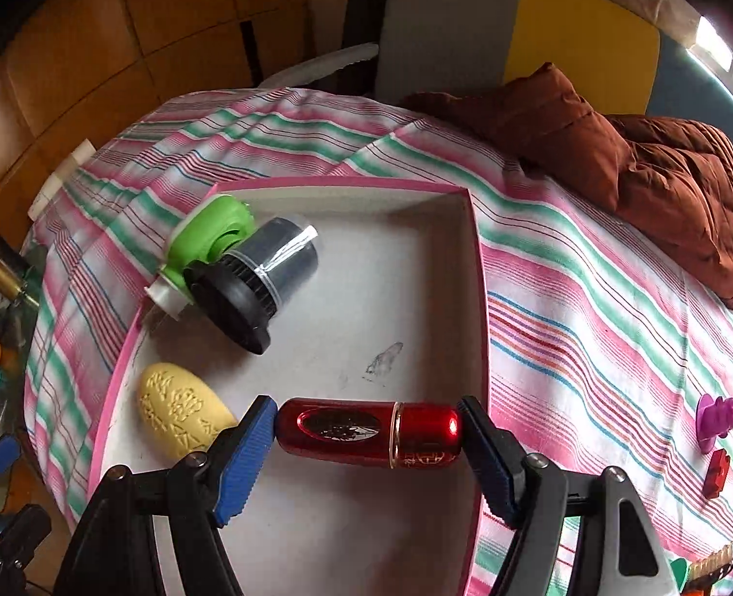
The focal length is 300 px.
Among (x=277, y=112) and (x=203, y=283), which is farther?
(x=277, y=112)

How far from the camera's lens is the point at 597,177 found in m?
0.198

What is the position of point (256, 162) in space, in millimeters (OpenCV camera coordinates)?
(-109, -137, 264)

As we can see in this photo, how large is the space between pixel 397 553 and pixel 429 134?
33.8 centimetres

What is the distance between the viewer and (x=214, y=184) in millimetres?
255

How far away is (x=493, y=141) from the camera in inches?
10.14

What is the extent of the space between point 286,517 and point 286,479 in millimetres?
20

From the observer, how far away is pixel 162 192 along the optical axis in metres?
0.259

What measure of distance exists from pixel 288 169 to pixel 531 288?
0.222 metres

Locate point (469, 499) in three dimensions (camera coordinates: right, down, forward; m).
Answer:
(0.041, 0.079, 0.093)

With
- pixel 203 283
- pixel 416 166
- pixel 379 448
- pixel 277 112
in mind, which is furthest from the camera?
pixel 277 112

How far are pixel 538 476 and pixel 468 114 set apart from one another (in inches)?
12.26

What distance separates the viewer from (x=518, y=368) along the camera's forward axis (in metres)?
0.144

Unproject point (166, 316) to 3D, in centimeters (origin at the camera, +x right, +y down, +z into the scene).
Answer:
(-12.6, 1.0, 15.8)

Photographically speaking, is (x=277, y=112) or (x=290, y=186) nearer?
(x=290, y=186)

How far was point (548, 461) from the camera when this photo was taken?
0.066 m

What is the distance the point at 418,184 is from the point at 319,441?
0.527 ft

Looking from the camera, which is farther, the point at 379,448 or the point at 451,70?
the point at 451,70

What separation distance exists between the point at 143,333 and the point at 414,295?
16.5 cm

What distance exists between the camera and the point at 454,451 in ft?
0.300

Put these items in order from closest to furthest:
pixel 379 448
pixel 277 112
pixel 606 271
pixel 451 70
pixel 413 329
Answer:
pixel 379 448, pixel 413 329, pixel 606 271, pixel 277 112, pixel 451 70

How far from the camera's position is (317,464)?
12.3 centimetres

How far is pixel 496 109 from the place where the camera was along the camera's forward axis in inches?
8.84
